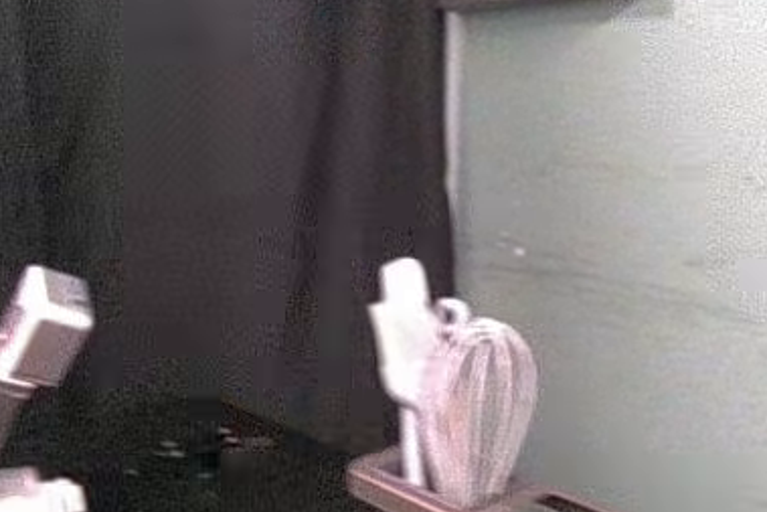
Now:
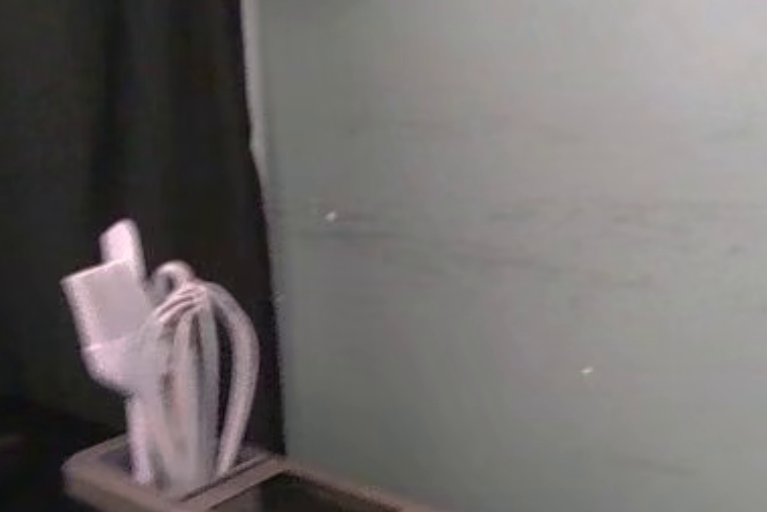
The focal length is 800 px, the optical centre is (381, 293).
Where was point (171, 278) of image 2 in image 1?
[450, 311]
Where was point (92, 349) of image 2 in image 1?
[387, 368]
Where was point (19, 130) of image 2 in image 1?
[245, 159]
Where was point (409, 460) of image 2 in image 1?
[580, 494]
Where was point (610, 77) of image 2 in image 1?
out of view
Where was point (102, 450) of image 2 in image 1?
[379, 458]
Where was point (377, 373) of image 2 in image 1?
[554, 406]
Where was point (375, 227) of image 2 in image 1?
[563, 265]
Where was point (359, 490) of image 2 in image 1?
out of view
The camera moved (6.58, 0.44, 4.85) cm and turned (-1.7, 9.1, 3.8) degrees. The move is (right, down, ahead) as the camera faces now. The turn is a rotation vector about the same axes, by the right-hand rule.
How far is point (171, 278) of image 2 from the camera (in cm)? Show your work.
In image 1: (450, 311)
Lens distortion: small
With the camera's turn undone = (450, 311) rotated by (1.7, -9.1, -3.8) degrees = (323, 287)
Disparity in x = 323 − 171 = 152 px
Pixels from centre = 323 − 381 = -58 px
Depth = (focal length × move right − pixels from centre × move ahead) / disparity = (800 × 6.58 − (-58) × 4.85) / 152 = (5264 − (-281.3)) / 152 = 5545.3 / 152 = 36.5 cm
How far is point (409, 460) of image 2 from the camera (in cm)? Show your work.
In image 1: (580, 494)
Lens distortion: small
With the camera's turn undone = (580, 494) rotated by (1.7, -9.1, -3.8) degrees = (460, 455)
Disparity in x = 460 − 409 = 51 px
Pixels from centre = 460 − 381 = 79 px
Depth = (focal length × move right − pixels from centre × move ahead) / disparity = (800 × 6.58 − 79 × 4.85) / 51 = (5264 − 383.15) / 51 = 4880.85 / 51 = 95.7 cm
